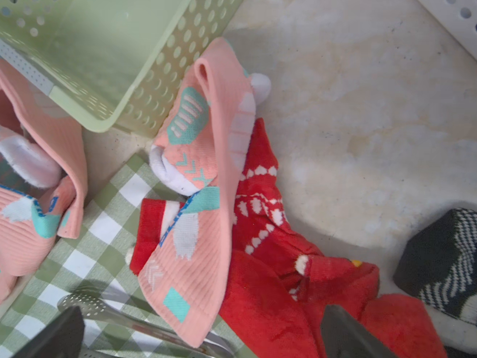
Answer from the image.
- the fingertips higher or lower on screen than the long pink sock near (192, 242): lower
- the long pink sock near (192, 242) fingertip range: 10.5 centimeters
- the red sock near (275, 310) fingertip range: 9.9 centimeters
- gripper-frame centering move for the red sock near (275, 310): right: 4.9 centimeters, then down: 6.9 centimeters
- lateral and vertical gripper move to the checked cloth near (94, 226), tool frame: left: 11.1 centimeters, then down: 6.7 centimeters
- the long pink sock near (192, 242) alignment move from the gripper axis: left: 1.1 centimeters, then down: 4.9 centimeters
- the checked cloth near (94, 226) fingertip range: 18.4 centimeters
